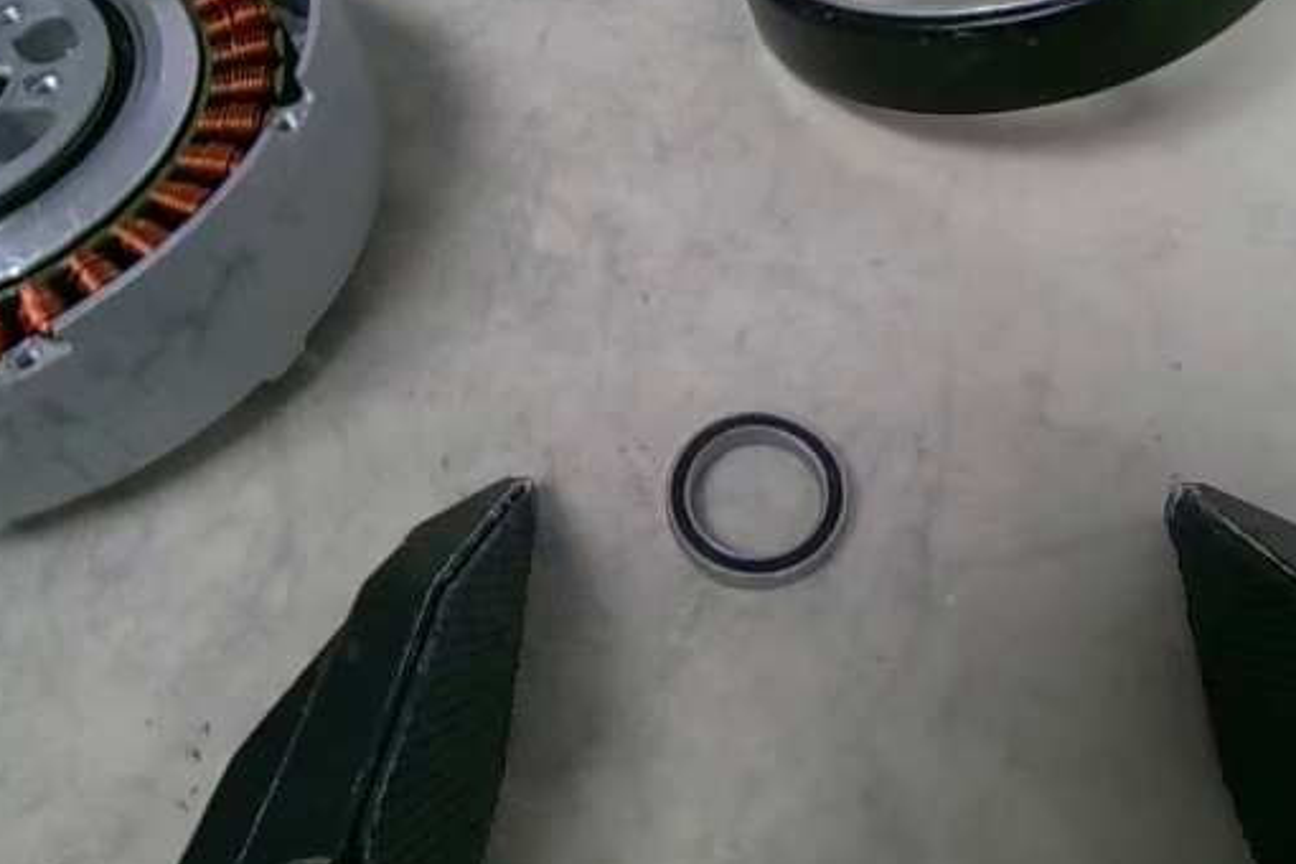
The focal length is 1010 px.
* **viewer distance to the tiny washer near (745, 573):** 10.4 centimetres.
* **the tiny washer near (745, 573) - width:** 1.9 centimetres.
